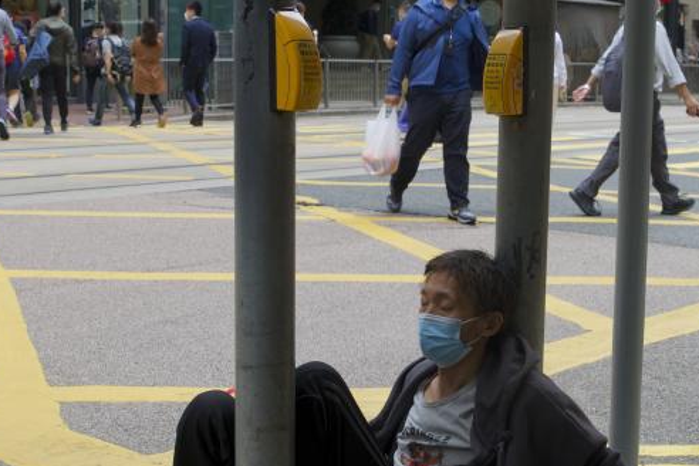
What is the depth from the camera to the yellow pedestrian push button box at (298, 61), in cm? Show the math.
Opposite edges: (296, 9), (297, 113)
Actual span parallel to the image plane ≈ 21.4 cm
Span in pixels = √((297 - 296)² + (113 - 9)²) = 104 px
Focal length ≈ 1470 px
Distance = focal length · actual span / span in pixels = 1470 · 21.4 / 104 = 302.5 cm
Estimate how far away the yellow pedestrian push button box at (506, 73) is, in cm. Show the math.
Opposite edges: (505, 29), (502, 117)
Actual span parallel to the image plane ≈ 22.3 cm
Span in pixels = √((505 - 502)² + (117 - 29)²) = 88 px
Distance = focal length · actual span / span in pixels = 1470 · 22.3 / 88 = 372.5 cm
